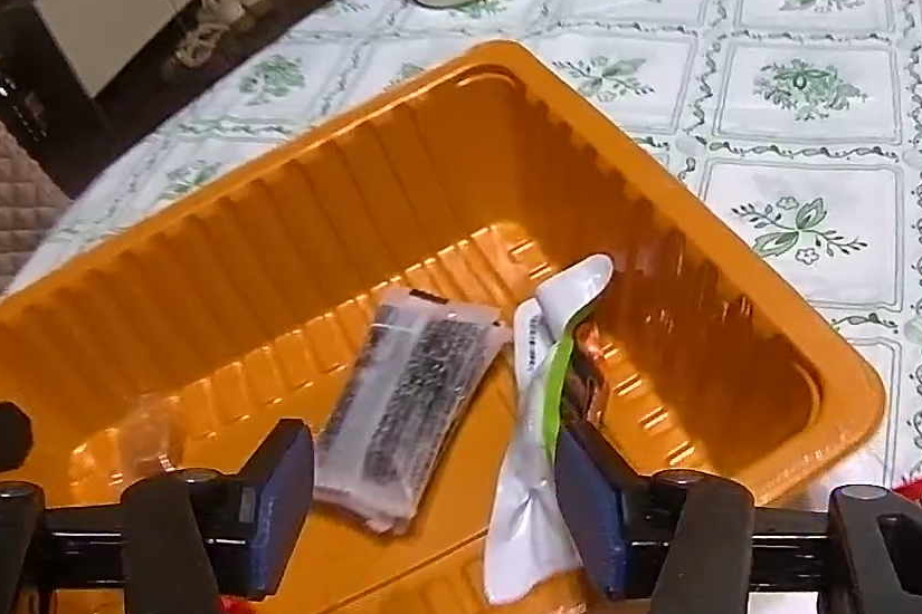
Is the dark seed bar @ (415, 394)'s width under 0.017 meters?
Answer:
no
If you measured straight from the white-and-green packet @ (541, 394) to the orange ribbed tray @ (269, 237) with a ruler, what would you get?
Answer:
12.7 centimeters
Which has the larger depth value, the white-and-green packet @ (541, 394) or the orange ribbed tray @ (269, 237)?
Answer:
the orange ribbed tray
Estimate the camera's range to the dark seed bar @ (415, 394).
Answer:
26.9 centimeters
